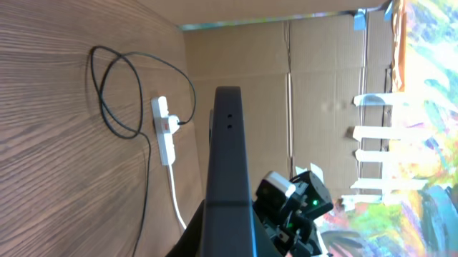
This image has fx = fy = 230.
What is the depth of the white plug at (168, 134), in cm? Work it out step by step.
Actual size ≈ 20.6 cm
Endpoints: (161, 96), (174, 161)
Size in pixels = √((174 - 161)² + (161 - 96)²) = 66 px
Depth = focal length · actual size / size in pixels = 230 · 20.6 / 66 = 71.8 cm
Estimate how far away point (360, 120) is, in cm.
102.3
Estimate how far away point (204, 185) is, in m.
1.17
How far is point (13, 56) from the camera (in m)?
0.29
